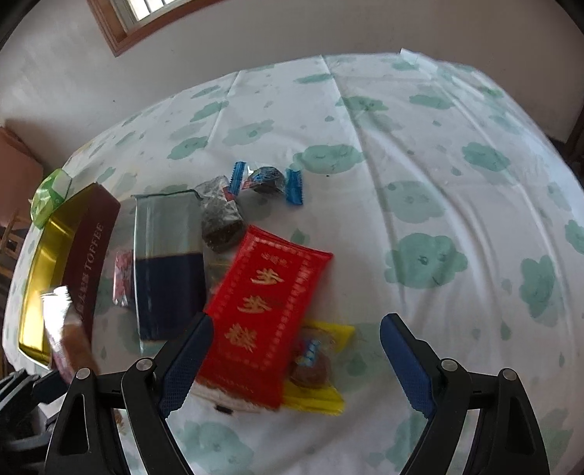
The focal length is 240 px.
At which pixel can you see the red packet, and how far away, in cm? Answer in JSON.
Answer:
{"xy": [264, 309], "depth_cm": 13.0}

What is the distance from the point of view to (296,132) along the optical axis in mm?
252

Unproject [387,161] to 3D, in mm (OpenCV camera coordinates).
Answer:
(90, -73, 205)

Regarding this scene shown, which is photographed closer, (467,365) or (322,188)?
(467,365)

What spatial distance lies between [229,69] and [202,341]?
1.217 meters

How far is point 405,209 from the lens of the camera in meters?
0.176

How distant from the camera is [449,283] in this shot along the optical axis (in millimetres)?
139

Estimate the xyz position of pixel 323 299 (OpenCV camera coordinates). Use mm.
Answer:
(21, 41, 154)

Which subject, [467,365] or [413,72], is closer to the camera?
[467,365]

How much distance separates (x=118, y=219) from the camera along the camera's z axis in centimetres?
25.1

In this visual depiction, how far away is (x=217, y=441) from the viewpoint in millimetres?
113

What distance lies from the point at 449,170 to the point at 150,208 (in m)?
0.262

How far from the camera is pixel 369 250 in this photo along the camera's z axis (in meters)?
0.165

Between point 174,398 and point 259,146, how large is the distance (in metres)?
0.246

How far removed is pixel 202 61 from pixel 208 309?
4.012 feet

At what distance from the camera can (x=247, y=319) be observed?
0.126 meters

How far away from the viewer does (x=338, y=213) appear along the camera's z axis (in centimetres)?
18.6
